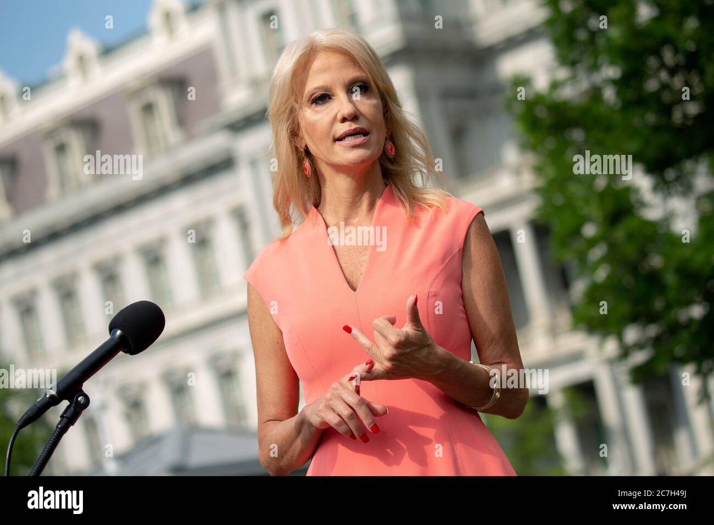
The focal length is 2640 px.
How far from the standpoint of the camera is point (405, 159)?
20.6 ft

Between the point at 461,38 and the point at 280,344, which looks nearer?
the point at 280,344

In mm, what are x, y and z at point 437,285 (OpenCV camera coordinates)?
(174, 49, 5695)

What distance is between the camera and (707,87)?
26922mm

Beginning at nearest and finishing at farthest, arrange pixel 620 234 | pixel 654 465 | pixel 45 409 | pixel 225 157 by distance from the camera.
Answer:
pixel 45 409 < pixel 620 234 < pixel 654 465 < pixel 225 157

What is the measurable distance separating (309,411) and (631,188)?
2405cm

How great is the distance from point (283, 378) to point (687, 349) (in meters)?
22.0

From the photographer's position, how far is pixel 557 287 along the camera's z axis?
7156 centimetres

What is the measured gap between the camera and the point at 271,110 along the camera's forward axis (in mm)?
6336

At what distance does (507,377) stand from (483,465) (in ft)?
0.75

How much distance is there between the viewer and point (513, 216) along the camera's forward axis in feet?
224

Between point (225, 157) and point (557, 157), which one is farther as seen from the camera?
point (225, 157)

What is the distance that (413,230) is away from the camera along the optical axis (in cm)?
585

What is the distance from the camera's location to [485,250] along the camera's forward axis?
5852 millimetres

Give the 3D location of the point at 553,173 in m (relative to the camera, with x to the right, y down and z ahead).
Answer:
(2.25, -1.02, 30.22)

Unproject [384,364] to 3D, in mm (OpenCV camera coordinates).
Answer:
(54, 202, 5223)

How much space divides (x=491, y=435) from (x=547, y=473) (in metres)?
45.2

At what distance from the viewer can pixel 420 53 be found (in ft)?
230

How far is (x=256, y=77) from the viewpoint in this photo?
74.2m

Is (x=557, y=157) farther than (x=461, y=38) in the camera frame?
No

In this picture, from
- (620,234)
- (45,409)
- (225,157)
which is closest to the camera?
(45,409)

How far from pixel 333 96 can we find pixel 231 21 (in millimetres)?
69781

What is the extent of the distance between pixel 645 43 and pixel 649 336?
3607 mm
